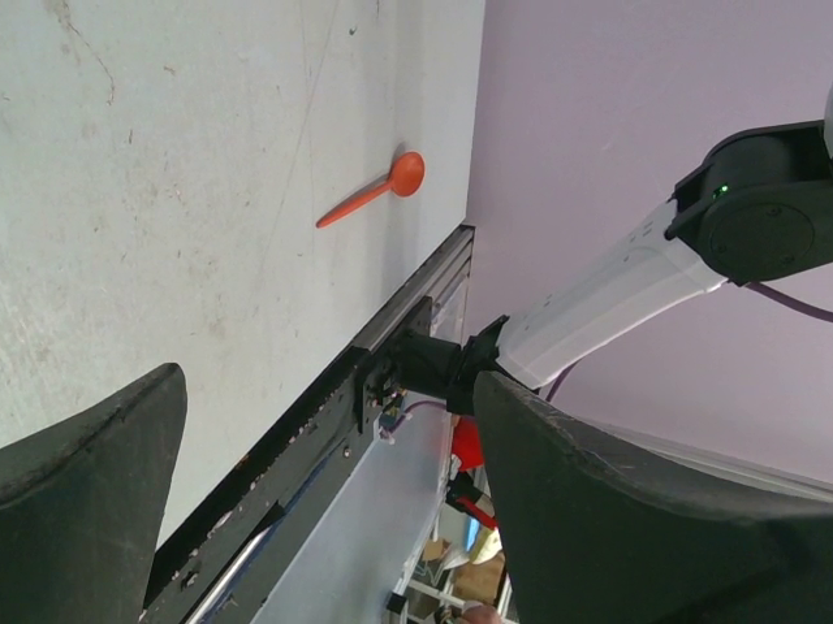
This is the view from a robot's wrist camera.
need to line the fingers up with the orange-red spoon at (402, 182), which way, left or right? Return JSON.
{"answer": "right"}

